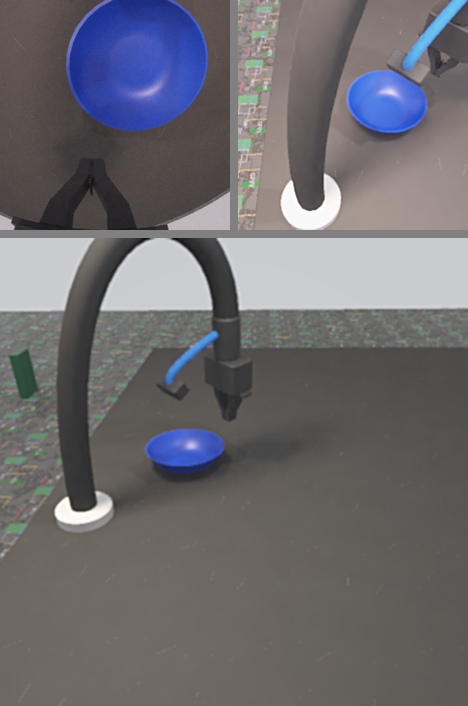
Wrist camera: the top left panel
**Hey, is the bowl seen at (x=137, y=62) within 30 cm of your fingertips right now?**
Yes

